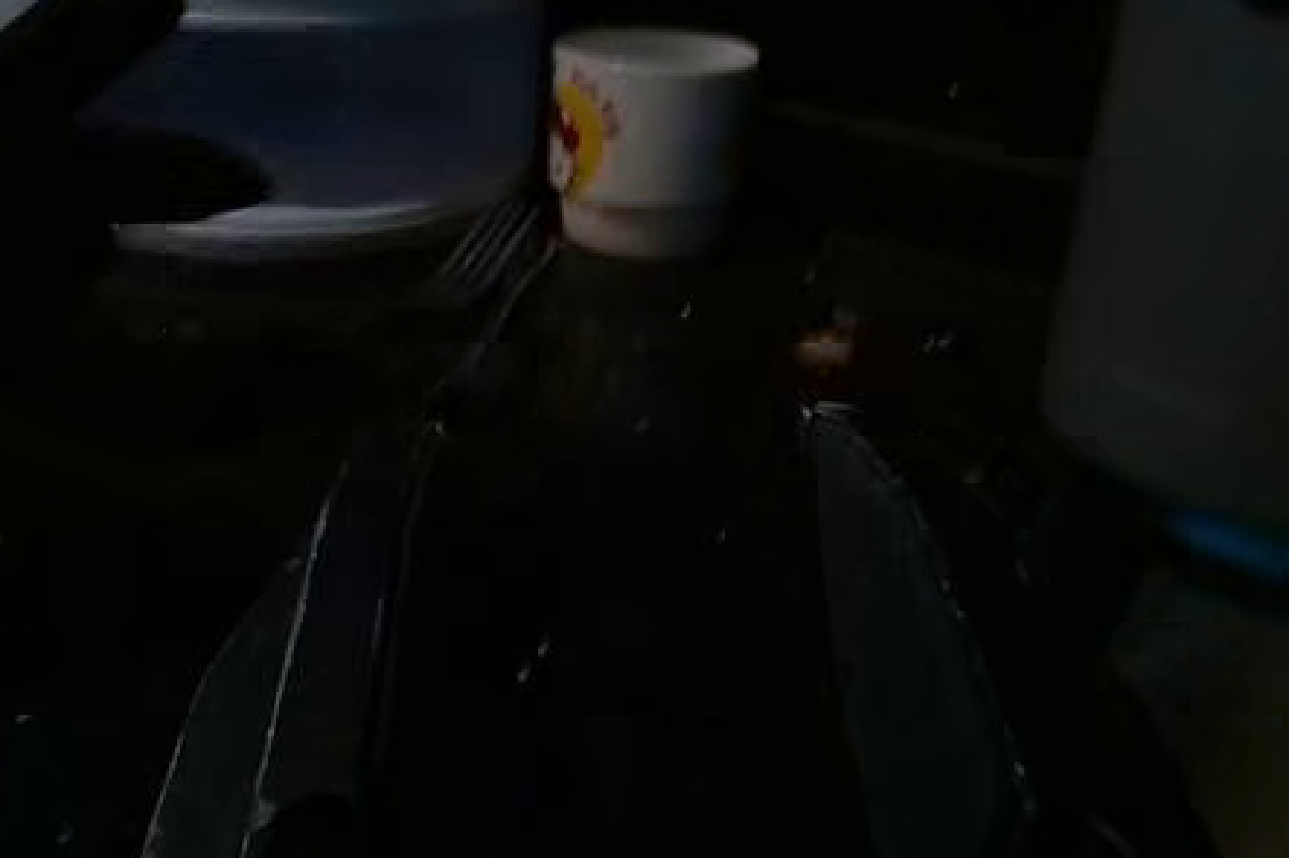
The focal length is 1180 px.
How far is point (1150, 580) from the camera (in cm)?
33.7
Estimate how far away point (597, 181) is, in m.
0.465
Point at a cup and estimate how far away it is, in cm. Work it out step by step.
Location: (650, 106)
Edges: (550, 140), (739, 147)
Span in the image = √((739 - 550)² + (147 - 140)²) = 189 px
Physical span ≈ 7.5 cm
Distance from the camera = focal length × physical span / span in the image = 1180 × 7.5 / 189 = 46.8 cm
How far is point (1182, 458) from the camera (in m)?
0.320
